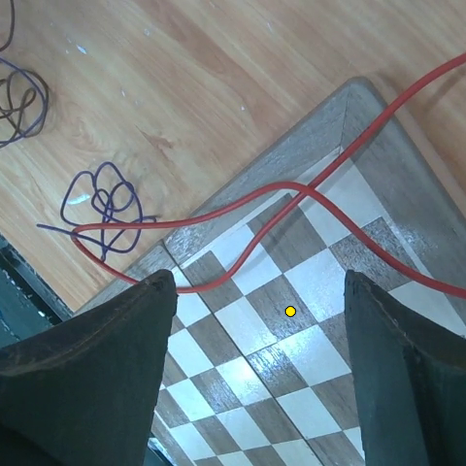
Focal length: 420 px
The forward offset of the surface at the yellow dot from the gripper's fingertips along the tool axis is 2.4 cm.
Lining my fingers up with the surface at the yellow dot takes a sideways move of 1.6 cm to the right.
